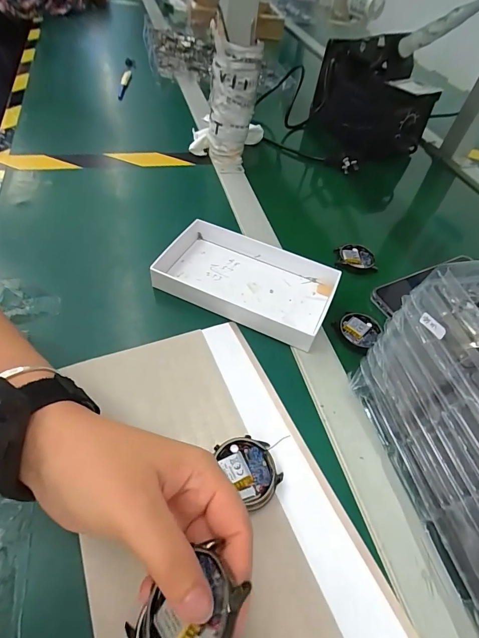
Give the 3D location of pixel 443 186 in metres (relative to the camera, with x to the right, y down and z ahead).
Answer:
(0.397, -0.259, 0.695)

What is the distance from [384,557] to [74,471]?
0.689ft

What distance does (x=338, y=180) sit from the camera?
716 mm

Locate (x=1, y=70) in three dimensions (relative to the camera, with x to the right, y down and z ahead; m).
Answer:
(-0.670, -0.701, 1.004)

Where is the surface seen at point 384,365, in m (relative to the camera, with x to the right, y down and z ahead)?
(0.112, 0.036, 0.276)

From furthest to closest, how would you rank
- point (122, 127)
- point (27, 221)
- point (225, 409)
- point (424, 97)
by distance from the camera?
point (122, 127) > point (27, 221) > point (424, 97) > point (225, 409)

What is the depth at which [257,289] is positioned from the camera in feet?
1.264

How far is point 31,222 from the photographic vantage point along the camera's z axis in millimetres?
644

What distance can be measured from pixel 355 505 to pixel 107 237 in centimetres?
58.2

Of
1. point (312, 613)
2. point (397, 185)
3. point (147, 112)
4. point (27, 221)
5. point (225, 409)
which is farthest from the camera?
point (147, 112)

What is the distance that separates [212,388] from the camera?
312 mm

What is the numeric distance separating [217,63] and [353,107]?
0.972ft

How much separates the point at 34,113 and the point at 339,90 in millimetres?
979

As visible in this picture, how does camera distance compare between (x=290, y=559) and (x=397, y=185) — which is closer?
(x=290, y=559)

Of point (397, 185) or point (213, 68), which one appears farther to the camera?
point (397, 185)

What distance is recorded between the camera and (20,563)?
0.718 feet

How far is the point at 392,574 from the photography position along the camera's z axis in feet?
0.770

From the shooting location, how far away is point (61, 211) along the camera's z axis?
62.7 cm

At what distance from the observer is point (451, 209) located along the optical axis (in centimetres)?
71.3

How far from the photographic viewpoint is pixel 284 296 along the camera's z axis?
37.9cm

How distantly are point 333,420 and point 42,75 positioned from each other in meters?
1.307

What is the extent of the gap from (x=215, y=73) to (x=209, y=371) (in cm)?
38.4
